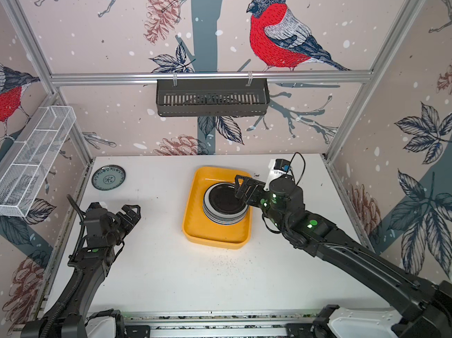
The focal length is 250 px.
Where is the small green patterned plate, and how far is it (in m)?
(109, 177), 1.150 m
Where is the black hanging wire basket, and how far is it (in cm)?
(175, 97), 95.3 cm
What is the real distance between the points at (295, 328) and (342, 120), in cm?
85.5
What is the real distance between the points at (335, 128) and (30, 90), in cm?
123.1
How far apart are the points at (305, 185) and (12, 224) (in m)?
1.107
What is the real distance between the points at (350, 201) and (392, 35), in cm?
63.5
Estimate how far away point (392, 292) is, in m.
0.435
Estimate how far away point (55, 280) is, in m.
0.866
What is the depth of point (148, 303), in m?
0.828
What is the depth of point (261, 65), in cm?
94.1
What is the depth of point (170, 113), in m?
0.927
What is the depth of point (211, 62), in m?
0.938
